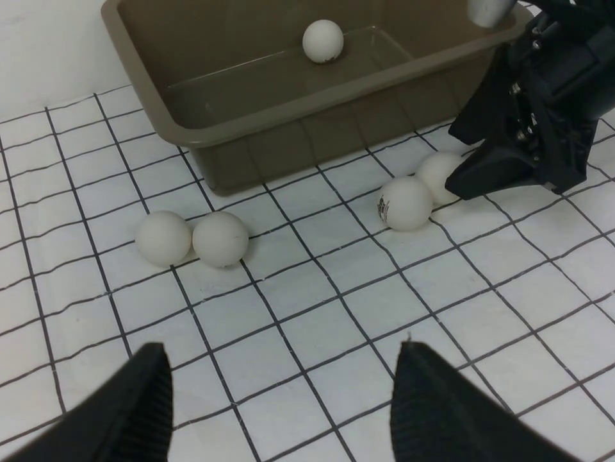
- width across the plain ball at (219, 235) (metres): 0.040
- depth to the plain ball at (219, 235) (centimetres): 40.6
